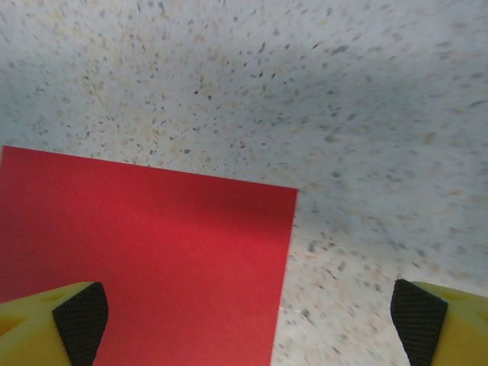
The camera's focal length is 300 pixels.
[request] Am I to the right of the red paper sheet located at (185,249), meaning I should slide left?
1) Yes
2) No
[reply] 1)
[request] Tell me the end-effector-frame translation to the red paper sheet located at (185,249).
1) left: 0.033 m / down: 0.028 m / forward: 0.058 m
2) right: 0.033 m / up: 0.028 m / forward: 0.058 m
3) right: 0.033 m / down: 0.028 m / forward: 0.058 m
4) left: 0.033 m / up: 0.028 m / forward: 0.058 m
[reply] 1)
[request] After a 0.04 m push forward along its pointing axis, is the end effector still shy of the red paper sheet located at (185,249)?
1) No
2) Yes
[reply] 2)
